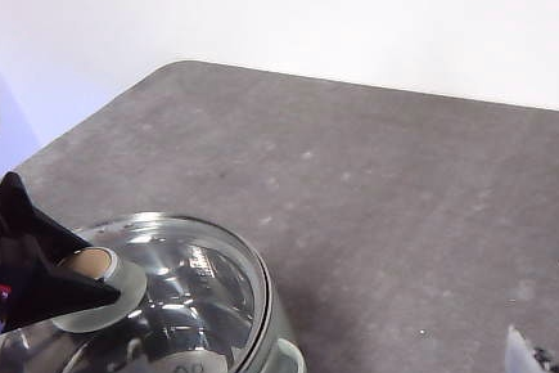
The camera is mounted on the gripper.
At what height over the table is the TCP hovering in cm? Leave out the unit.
34.4
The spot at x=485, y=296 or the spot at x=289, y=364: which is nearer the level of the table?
spot at x=485, y=296
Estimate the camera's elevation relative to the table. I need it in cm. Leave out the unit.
45.3
